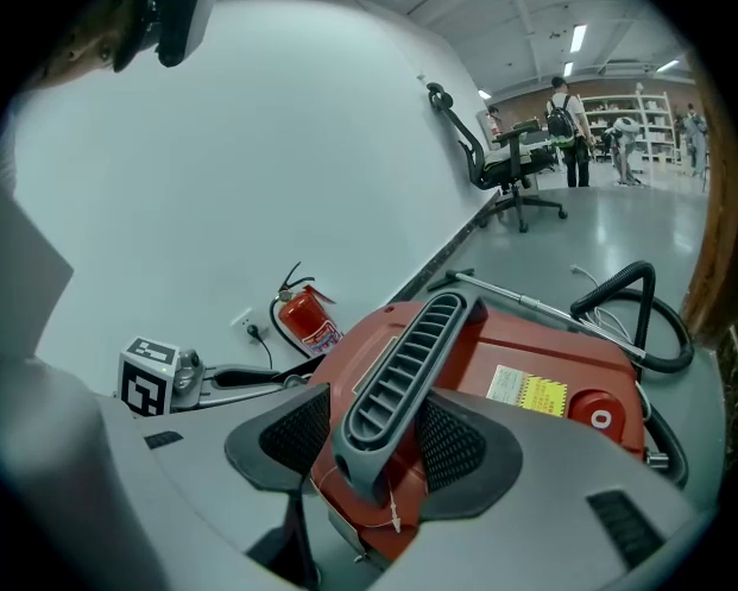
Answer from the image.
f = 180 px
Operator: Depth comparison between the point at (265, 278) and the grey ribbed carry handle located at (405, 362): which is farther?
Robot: point at (265, 278)
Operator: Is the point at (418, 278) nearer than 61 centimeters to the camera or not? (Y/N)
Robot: N.
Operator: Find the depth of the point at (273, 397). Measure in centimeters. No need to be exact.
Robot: 8
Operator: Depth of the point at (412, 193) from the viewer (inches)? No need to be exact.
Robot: 34
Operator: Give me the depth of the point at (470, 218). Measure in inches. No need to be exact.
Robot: 49
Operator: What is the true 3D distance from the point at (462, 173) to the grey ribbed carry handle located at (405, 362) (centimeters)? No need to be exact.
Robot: 162
